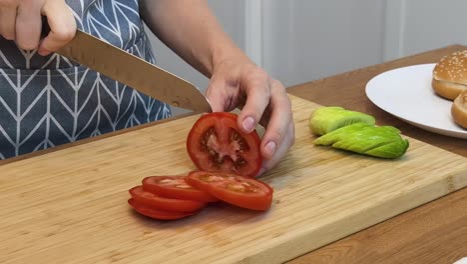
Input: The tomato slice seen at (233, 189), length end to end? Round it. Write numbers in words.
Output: eight centimetres
